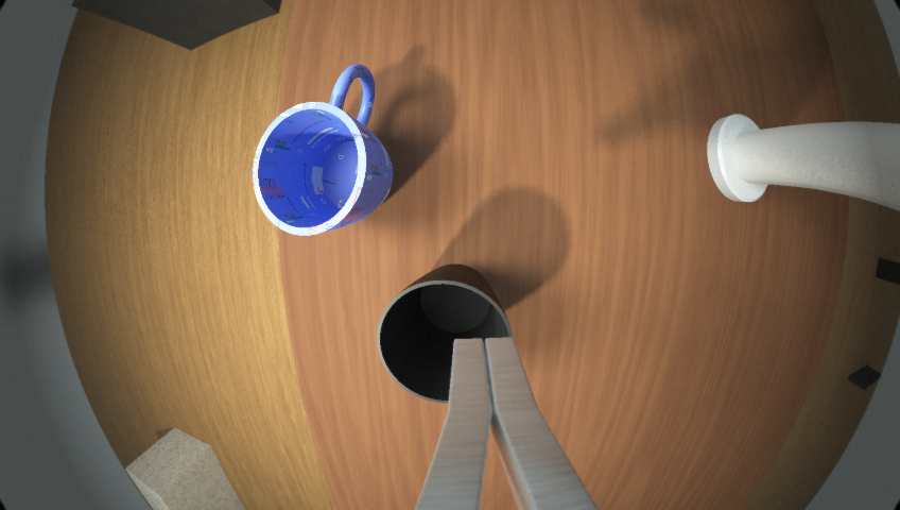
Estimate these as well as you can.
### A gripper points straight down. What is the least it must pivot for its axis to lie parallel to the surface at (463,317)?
90 degrees

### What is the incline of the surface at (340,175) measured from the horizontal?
0 degrees

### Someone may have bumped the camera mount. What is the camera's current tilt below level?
79 degrees

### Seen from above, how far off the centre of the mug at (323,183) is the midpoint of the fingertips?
13.2 centimetres

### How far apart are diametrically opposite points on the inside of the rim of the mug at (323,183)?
7.7 centimetres

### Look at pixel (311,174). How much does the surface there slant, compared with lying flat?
80 degrees

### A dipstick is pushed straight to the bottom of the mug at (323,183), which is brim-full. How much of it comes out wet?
8.4 centimetres

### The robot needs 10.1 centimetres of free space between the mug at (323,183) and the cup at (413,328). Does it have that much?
no

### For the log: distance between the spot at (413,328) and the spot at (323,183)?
15.1 centimetres

